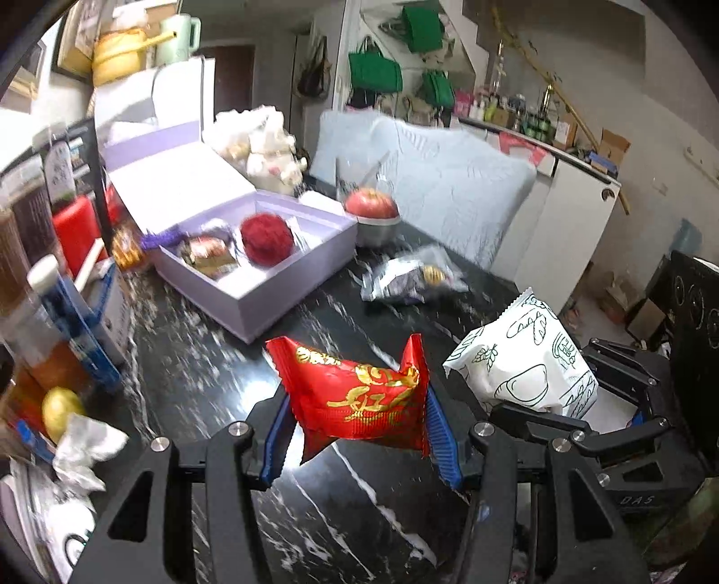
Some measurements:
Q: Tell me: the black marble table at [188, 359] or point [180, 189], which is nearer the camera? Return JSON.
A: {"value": "black marble table at [188, 359]"}
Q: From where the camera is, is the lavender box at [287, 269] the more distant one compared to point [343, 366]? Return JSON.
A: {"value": true}
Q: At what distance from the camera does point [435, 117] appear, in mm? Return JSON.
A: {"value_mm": 2133}
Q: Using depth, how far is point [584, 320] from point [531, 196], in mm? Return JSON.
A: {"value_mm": 1021}
